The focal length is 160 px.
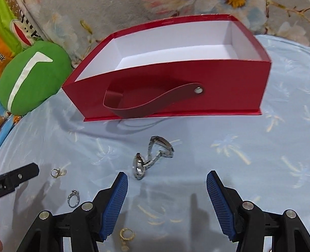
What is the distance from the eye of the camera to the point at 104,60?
1.189 ft

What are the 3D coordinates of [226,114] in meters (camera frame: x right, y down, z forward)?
(0.106, -0.019, 0.219)

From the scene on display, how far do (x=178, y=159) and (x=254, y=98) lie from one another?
0.453 feet

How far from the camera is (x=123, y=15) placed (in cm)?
39.9

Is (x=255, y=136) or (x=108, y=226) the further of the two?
(x=255, y=136)

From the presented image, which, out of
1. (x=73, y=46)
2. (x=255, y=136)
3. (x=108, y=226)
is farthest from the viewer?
(x=73, y=46)

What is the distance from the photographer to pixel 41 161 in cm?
24.9

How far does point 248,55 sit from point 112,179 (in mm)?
297

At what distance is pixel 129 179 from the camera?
0.594ft

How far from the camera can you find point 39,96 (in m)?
0.488

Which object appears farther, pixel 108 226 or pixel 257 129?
pixel 257 129

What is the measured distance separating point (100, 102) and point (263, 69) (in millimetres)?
248

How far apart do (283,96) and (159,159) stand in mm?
254

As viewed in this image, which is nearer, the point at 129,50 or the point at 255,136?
the point at 255,136

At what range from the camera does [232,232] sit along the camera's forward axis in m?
0.056

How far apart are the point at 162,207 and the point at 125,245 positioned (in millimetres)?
58

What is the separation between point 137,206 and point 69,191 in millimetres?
108

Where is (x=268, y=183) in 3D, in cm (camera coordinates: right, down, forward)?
(12.3, 6.1, 13.0)

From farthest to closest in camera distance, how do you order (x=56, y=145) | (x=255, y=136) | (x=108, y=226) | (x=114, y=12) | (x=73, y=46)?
(x=73, y=46) > (x=114, y=12) > (x=56, y=145) > (x=255, y=136) > (x=108, y=226)

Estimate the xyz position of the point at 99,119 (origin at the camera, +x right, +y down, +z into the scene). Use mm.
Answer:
(-106, -13, 289)

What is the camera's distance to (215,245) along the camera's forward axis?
0.104m

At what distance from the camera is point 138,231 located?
133mm

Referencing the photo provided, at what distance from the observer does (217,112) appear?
0.224 m
